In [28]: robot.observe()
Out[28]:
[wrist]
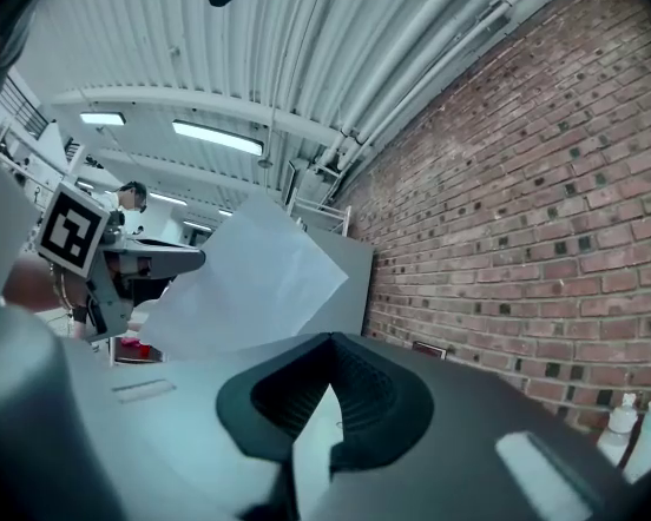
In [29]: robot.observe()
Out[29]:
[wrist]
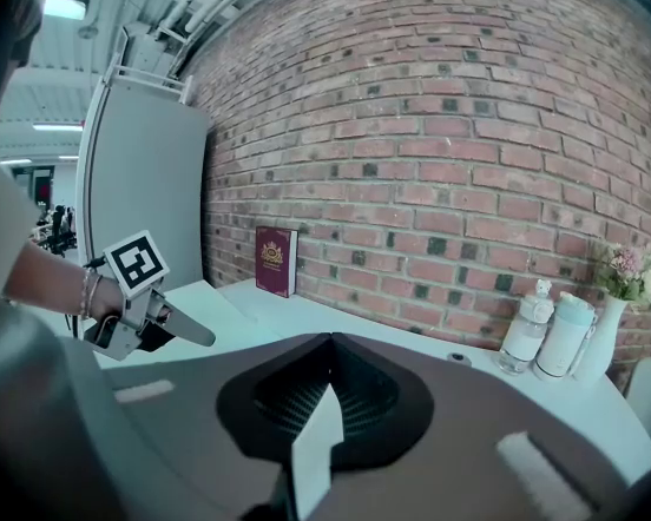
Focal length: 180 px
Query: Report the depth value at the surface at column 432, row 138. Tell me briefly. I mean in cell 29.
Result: Its depth is about 0.32 m.
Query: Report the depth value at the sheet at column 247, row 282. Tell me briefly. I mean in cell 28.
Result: About 0.23 m from the camera.
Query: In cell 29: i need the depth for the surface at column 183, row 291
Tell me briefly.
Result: 0.47 m or so.
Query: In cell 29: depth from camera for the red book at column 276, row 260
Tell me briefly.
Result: Close to 0.56 m.
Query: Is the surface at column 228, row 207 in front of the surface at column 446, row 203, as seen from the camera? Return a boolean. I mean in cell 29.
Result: false
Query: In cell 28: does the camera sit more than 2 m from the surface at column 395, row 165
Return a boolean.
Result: false
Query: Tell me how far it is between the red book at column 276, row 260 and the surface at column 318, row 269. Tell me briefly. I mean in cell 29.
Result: roughly 0.14 m
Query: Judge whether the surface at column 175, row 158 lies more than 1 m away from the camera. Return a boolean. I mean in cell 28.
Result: true
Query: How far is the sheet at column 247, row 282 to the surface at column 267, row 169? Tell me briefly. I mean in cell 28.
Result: Best guess: 3.06 m.
